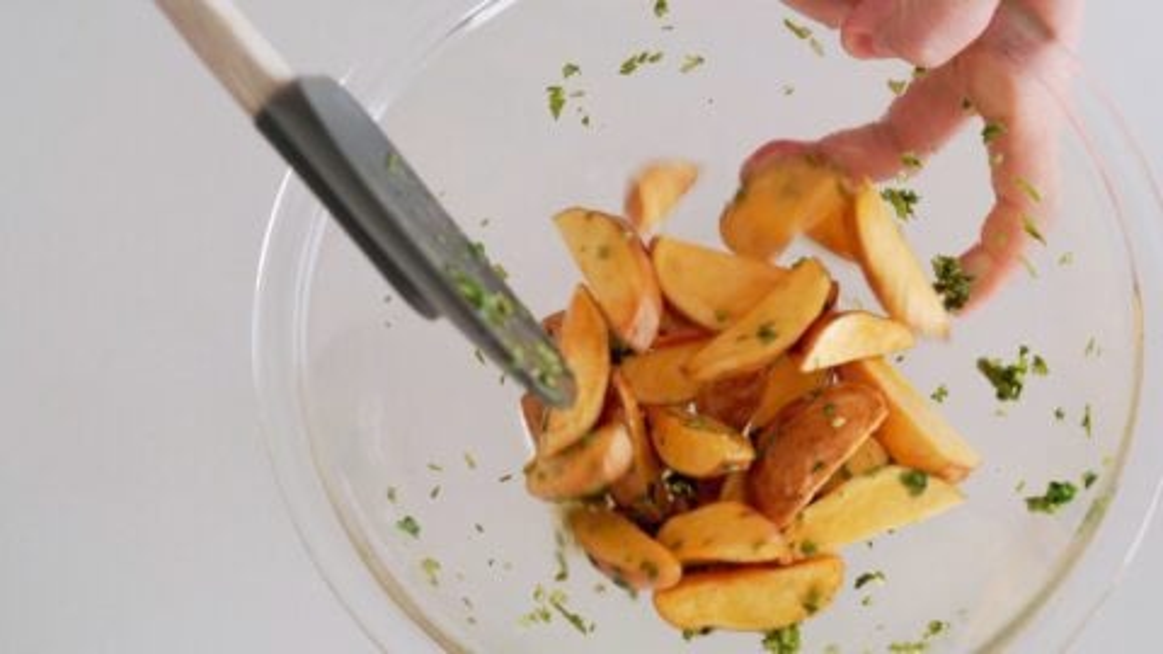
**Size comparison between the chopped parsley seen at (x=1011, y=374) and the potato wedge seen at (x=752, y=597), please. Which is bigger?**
The potato wedge.

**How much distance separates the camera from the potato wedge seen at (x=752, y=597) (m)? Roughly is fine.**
Approximately 0.82 metres.

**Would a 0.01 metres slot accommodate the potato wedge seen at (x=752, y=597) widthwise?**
No.

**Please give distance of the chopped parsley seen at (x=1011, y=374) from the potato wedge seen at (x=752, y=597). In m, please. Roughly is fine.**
Approximately 0.16 metres.

